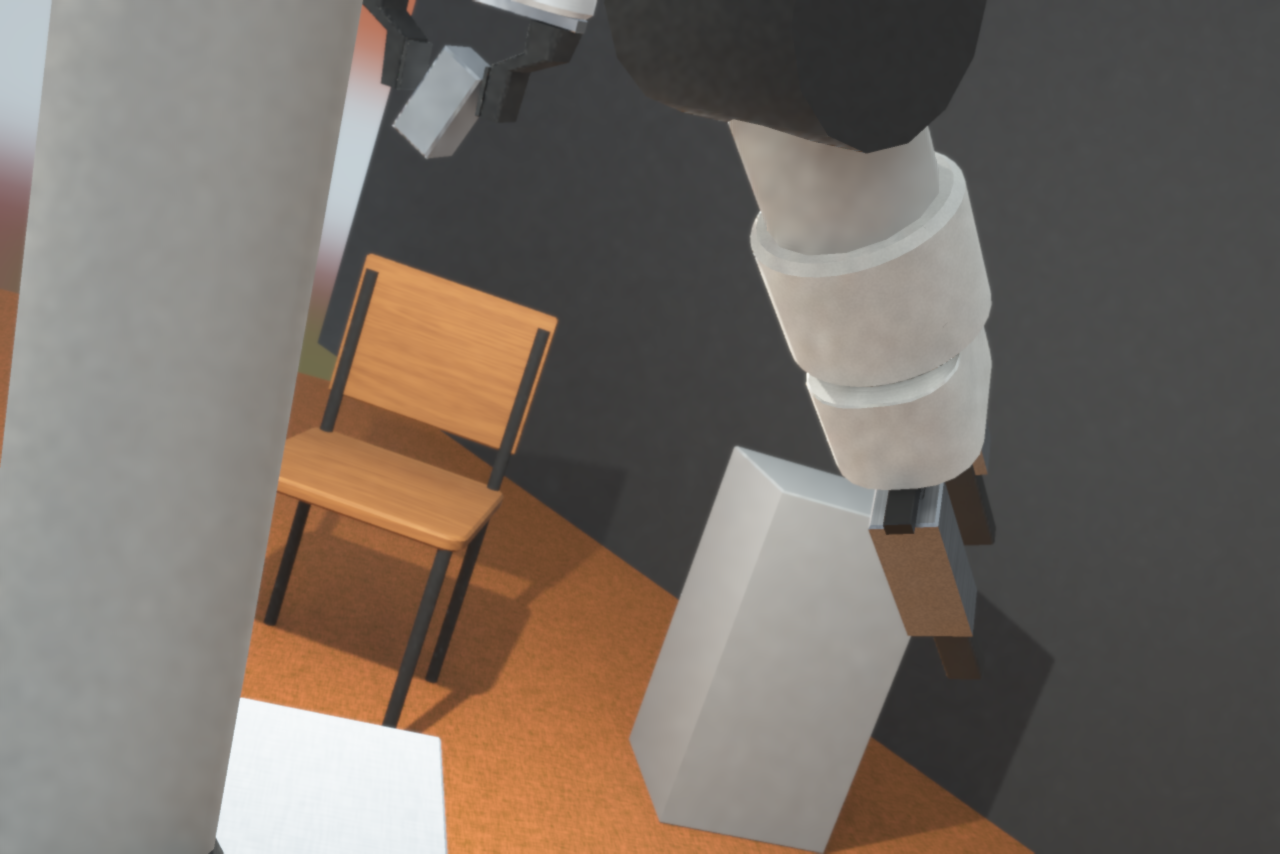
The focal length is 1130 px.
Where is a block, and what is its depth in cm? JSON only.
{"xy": [443, 103], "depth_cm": 54.4}
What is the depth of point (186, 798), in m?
0.259
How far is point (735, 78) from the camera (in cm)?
30.2
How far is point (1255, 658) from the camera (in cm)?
237.4
